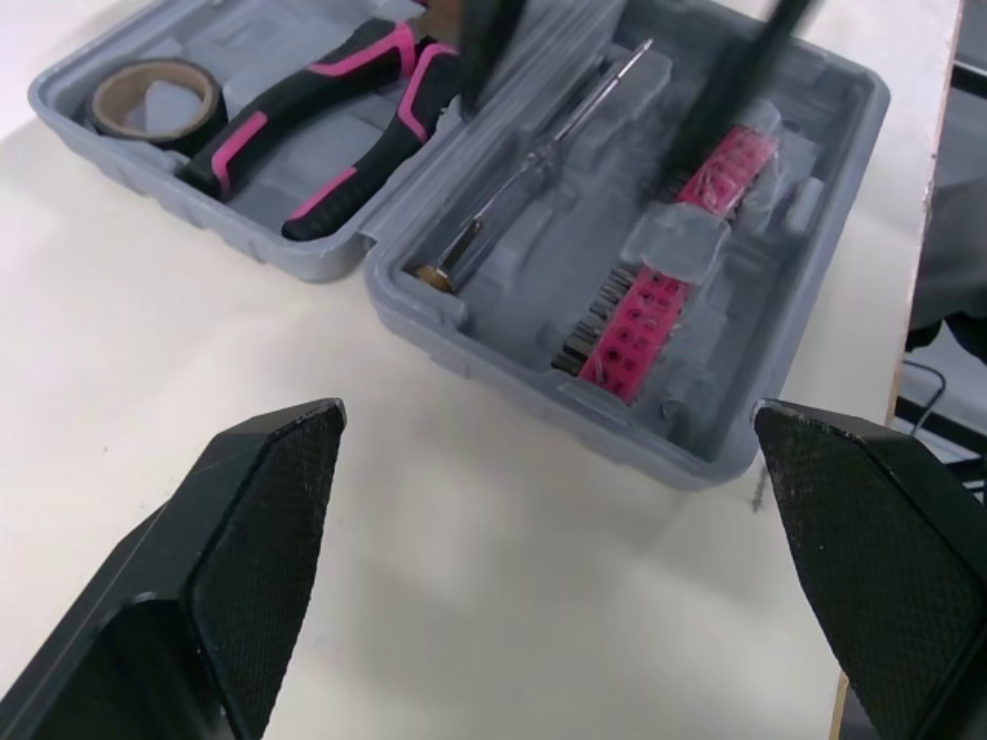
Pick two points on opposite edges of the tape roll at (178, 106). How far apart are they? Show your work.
Physical size ~ 4.3 cm
Edge pixels: (98, 86), (226, 118)
Size in the image = sqrt((226 - 98)**2 + (118 - 86)**2) = 132 px
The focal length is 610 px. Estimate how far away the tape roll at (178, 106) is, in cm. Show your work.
Distance = focal length * physical size / size in the image = 610 * 4.3 / 132 = 19.9 cm
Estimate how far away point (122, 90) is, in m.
0.205
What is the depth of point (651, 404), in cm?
17.4
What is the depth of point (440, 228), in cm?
18.5
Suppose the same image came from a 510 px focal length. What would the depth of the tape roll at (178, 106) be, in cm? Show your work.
Distance = focal length * physical size / size in the image = 510 * 4.3 / 132 = 16.6 cm
